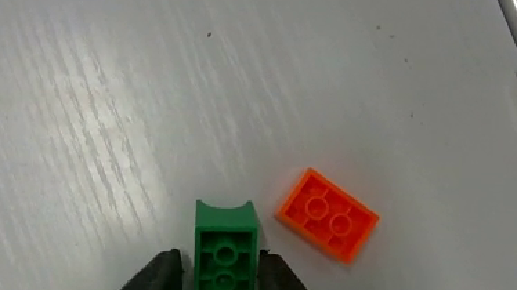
range the orange lego at (318, 210) to the dark green lego at (227, 254)	3 centimeters
the dark green lego at (227, 254) z distance from camera	14 centimeters
